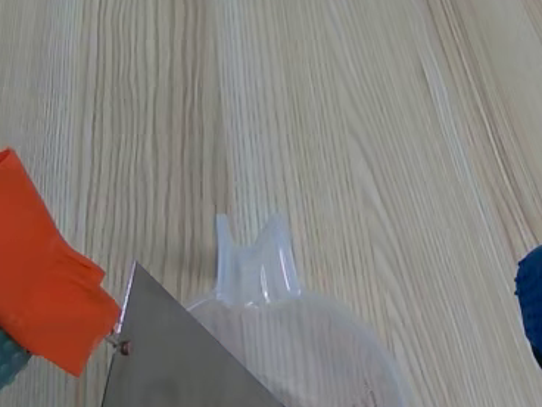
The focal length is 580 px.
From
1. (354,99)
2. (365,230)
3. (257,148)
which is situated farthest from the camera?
(354,99)

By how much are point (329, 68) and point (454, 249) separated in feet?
0.481

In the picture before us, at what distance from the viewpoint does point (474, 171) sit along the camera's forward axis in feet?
1.159

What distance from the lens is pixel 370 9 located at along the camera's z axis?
42.2 cm

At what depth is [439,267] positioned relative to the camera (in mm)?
313

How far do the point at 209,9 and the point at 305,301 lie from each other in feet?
0.854

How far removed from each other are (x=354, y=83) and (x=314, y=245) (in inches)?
4.95

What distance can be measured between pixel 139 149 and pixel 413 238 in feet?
0.528

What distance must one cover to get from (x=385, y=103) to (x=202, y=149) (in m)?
0.123

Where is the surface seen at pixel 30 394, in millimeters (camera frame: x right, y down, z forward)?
(-104, 83, 256)

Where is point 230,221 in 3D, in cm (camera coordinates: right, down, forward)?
(-2.1, 1.0, 31.4)

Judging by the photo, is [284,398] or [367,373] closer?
[367,373]

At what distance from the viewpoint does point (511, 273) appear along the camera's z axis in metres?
0.317

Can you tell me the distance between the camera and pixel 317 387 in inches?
10.63

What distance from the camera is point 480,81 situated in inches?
15.62

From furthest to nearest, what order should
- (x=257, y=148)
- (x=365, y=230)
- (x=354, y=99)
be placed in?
(x=354, y=99), (x=257, y=148), (x=365, y=230)

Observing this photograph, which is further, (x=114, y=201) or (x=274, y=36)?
(x=274, y=36)

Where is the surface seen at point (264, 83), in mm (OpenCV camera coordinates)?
(-3, -75, 370)

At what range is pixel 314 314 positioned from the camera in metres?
0.204

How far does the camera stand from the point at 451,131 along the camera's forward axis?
368 mm

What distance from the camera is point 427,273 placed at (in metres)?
0.310

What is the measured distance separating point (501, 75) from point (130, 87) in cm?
25.2

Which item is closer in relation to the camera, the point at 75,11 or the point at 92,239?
the point at 92,239
